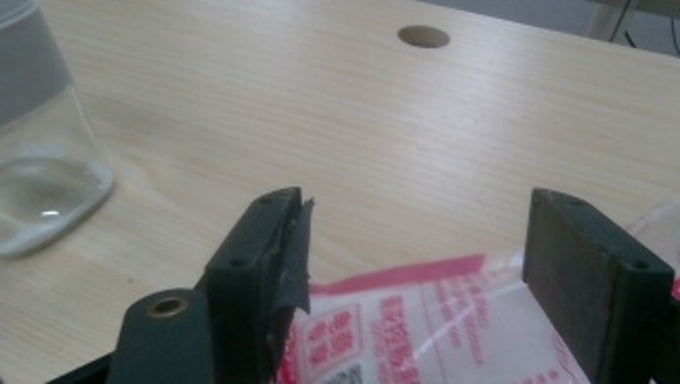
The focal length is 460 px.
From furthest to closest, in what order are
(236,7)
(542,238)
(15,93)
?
(236,7) > (15,93) > (542,238)

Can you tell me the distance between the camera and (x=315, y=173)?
0.916ft

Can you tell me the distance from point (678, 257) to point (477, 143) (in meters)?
0.167

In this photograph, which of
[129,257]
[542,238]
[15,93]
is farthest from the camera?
[129,257]

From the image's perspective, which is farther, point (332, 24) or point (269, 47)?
point (332, 24)

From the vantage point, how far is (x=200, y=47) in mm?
397

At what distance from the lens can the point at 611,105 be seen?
345 mm

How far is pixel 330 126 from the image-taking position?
1.034 ft

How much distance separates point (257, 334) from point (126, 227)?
7.91 inches

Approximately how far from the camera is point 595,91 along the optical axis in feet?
1.189

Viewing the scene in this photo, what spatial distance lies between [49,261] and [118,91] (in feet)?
0.518

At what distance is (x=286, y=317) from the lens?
0.085 m

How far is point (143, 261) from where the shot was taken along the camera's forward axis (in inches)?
9.07

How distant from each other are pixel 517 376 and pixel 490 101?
25.8 cm

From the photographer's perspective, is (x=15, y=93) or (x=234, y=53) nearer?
(x=15, y=93)

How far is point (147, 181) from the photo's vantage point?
0.892ft

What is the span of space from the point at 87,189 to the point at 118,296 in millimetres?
76

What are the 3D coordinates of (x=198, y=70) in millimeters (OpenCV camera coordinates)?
(-111, -96, 369)

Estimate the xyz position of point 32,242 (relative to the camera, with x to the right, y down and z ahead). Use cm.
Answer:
(-15.1, 2.5, 23.5)

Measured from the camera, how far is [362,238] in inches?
9.51

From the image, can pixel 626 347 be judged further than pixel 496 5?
No

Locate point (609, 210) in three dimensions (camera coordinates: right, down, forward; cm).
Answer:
(16.0, 1.1, 25.9)

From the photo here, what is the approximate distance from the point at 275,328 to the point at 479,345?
0.082m
